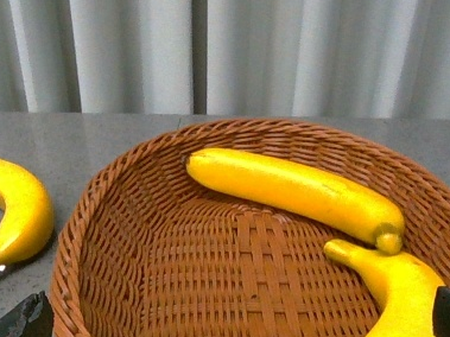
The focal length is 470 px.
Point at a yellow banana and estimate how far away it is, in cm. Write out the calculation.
Position in the image: (317, 195)
Endpoints: (195, 153), (403, 228)
Apparent size = sqrt((403 - 195)**2 + (228 - 153)**2) = 221 px
Physical size ~ 17.3 cm
Distance from the camera = focal length * physical size / apparent size = 470 * 17.3 / 221 = 36.8 cm
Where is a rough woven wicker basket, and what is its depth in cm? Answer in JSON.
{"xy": [202, 303], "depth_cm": 30.6}
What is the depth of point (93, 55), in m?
0.617
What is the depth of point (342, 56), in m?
0.623
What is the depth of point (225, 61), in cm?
61.1
